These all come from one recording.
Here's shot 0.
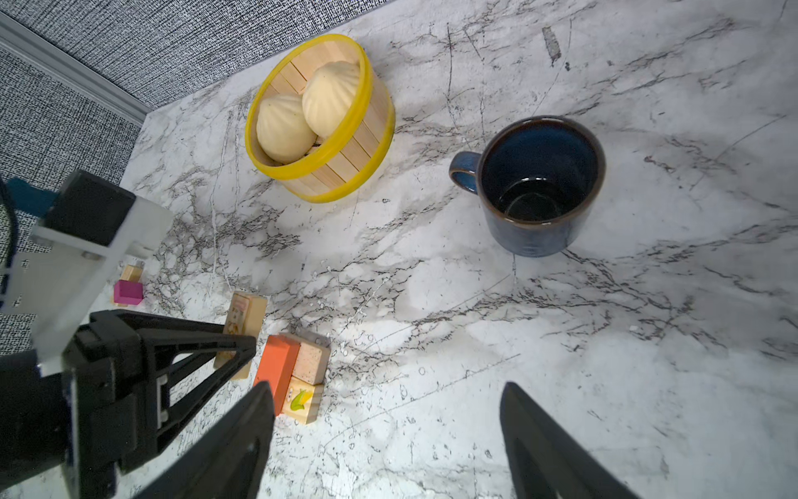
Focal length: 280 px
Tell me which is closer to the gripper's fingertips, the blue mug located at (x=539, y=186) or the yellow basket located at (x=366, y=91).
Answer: The blue mug.
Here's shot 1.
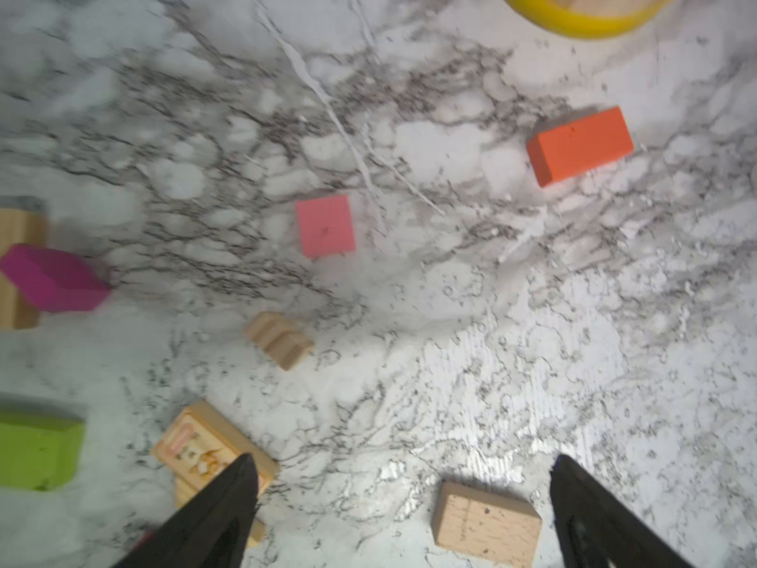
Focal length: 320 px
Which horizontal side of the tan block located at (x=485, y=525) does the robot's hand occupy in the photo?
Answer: Left.
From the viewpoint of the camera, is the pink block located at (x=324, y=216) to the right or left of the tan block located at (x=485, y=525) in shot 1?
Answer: Left.
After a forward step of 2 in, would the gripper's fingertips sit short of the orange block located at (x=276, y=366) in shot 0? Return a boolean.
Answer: True
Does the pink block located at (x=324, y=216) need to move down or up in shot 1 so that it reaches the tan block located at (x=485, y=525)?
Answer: Down.
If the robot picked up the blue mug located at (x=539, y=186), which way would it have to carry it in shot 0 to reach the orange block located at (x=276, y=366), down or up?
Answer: Down.
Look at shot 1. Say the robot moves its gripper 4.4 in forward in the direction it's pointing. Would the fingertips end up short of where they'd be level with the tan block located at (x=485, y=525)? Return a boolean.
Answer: False
